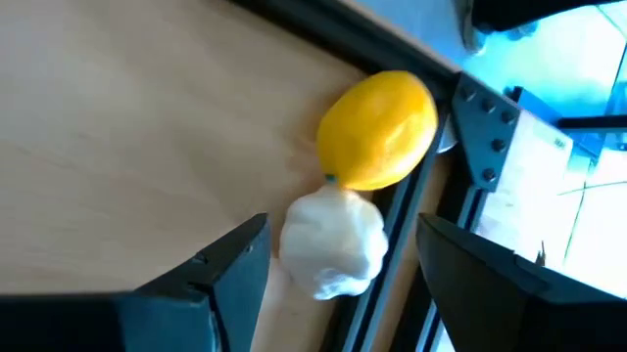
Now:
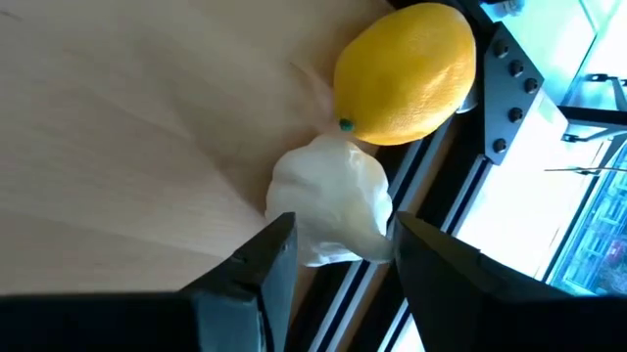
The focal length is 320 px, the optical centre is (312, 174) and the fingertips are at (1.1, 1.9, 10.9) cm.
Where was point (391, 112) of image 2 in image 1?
[362, 165]
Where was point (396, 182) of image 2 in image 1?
[391, 220]
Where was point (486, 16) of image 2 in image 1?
[446, 68]
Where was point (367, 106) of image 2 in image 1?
[344, 161]
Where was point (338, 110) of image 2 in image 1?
[322, 167]
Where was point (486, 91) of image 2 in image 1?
[462, 129]
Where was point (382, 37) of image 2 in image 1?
[347, 106]
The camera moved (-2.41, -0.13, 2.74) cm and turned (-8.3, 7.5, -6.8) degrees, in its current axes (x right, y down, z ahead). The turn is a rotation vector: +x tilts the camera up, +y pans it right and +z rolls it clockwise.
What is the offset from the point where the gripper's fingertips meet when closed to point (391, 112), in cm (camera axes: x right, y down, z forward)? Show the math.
Match in image 1: (362, 165)
Lens distortion: small
With the camera's turn undone = (362, 165) rotated by (8.3, -7.5, 6.8) degrees = (324, 122)
Parallax in x = 324 − 391 = -67 px
Pixels from centre = 324 − 312 = 12 px
Depth = (focal length × move right − pixels from centre × move ahead) ÷ parallax = (320 × (-2.41) − 12 × 2.74) ÷ (-67) = (-771.2 − 32.88) ÷ (-67) = -804.08 ÷ (-67) = 12.0 cm
Right of the camera = (x − centre x) × depth ÷ focal length = (391 − 312) × 12.0 ÷ 320 = 3.0 cm
Down from the camera = (y − centre y) × depth ÷ focal length = (112 − 174) × 12.0 ÷ 320 = -2.3 cm
Offset = (right, down, depth) − fingertips = (3.0, -2.3, 12.0) − (1.1, 1.9, 10.9) = (1.9, -4.2, 1.1) cm
If I closed now, would that point be between the fingertips? no
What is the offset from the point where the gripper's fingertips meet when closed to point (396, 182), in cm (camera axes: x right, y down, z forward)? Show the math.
Match in image 1: (391, 220)
Lens distortion: small
With the camera's turn undone = (391, 220) rotated by (8.3, -7.5, 6.8) degrees = (344, 179)
Parallax in x = 344 − 396 = -52 px
Pixels from centre = 344 − 312 = 32 px
Depth = (focal length × move right − pixels from centre × move ahead) ÷ parallax = (320 × (-2.41) − 32 × 2.74) ÷ (-52) = (-771.2 − 87.68) ÷ (-52) = -858.88 ÷ (-52) = 16.5 cm
Right of the camera = (x − centre x) × depth ÷ focal length = (396 − 312) × 16.5 ÷ 320 = 4.3 cm
Down from the camera = (y − centre y) × depth ÷ focal length = (182 − 174) × 16.5 ÷ 320 = 0.4 cm
Offset = (right, down, depth) − fingertips = (4.3, 0.4, 16.5) − (1.1, 1.9, 10.9) = (3.2, -1.5, 5.6) cm
If I closed now, would that point be between the fingertips? no
